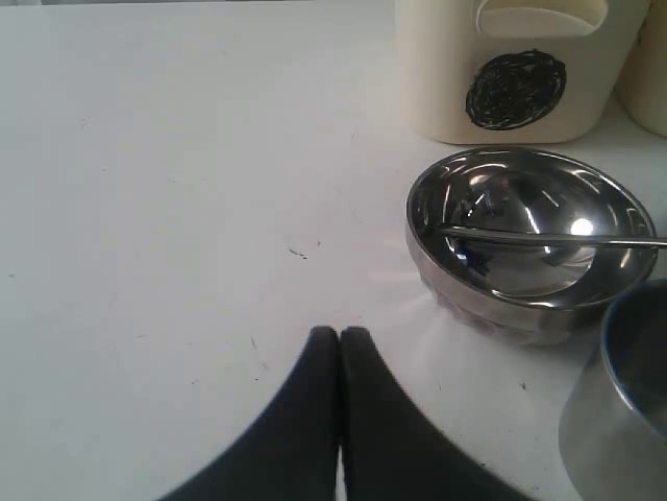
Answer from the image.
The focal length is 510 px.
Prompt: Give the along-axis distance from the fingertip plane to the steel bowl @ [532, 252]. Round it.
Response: roughly 14 centimetres

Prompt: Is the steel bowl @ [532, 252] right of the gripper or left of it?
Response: right

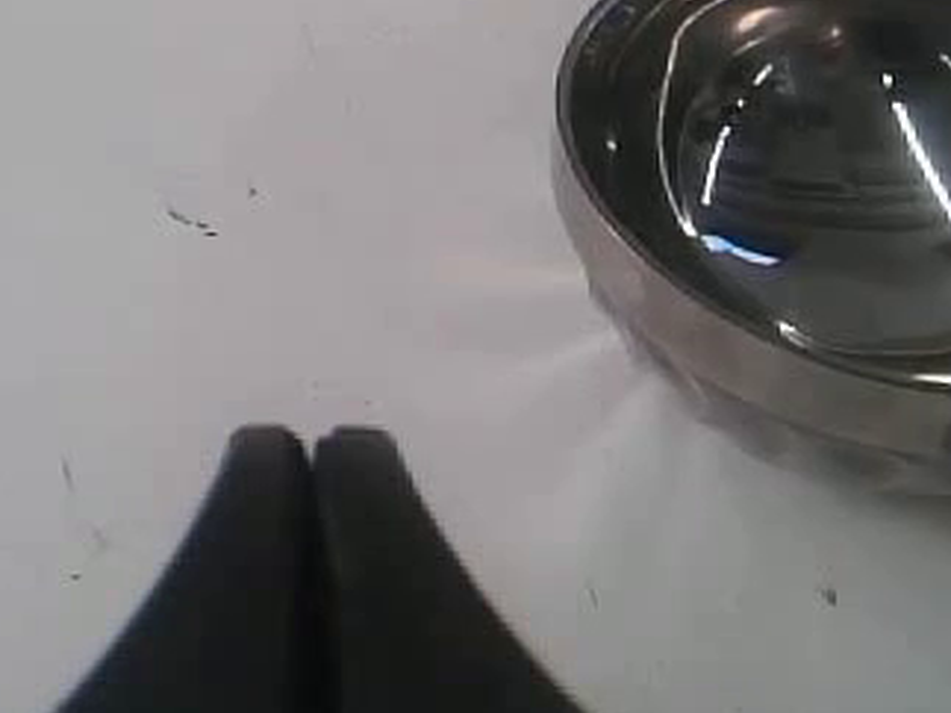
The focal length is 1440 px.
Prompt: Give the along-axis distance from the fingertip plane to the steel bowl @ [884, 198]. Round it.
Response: roughly 14 centimetres

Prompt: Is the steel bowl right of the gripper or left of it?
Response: right

